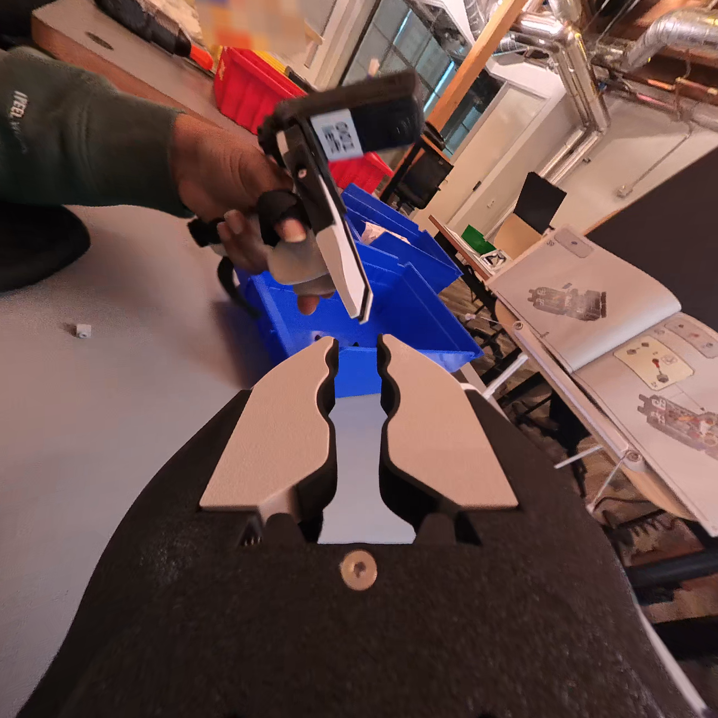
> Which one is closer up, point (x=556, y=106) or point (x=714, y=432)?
point (x=714, y=432)
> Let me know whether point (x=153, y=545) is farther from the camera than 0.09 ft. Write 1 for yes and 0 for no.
1
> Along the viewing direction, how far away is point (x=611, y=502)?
8.0 ft
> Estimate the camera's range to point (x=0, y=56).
0.6 ft
